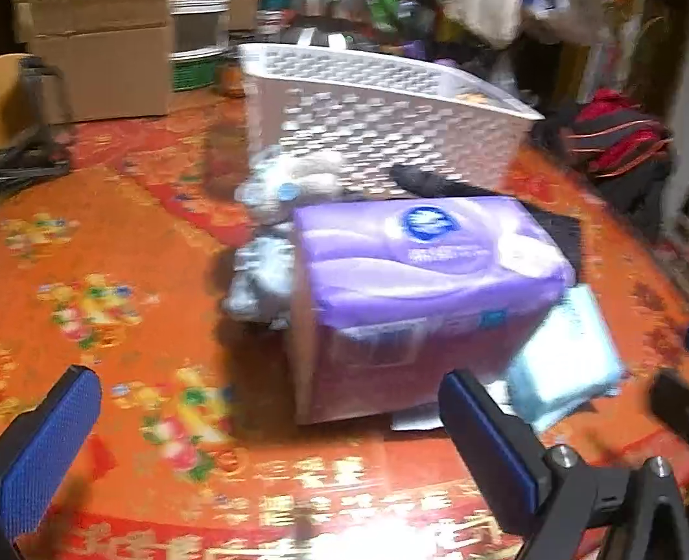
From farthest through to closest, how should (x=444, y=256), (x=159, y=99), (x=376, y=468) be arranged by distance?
(x=159, y=99)
(x=376, y=468)
(x=444, y=256)

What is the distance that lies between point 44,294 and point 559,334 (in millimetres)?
351

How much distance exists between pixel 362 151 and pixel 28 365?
1.047 ft

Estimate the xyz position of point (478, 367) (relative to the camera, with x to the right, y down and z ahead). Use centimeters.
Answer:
(6.8, 4.4, 18.9)

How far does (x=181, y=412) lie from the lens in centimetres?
19.2

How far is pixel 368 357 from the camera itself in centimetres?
15.5

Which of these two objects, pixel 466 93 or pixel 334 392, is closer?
pixel 334 392

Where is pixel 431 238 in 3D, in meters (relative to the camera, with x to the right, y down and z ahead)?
(0.036, -0.017, 0.160)

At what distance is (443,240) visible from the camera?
16.1 centimetres

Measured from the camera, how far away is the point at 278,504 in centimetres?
16.8

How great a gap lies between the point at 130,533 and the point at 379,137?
1.143ft

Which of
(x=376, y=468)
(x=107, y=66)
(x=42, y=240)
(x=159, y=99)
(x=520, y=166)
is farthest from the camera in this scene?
(x=520, y=166)

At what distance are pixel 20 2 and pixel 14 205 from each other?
0.96 m

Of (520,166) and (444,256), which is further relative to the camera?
(520,166)

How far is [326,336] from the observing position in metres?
0.14

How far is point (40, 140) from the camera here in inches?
12.04

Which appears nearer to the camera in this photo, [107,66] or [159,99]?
[107,66]

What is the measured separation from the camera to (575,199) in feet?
1.81

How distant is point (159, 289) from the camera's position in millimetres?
254

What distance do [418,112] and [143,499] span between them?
0.35 meters

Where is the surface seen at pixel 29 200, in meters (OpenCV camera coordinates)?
(-0.305, -0.076, 0.296)

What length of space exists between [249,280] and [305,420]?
86 millimetres

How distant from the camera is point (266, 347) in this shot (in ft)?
0.78
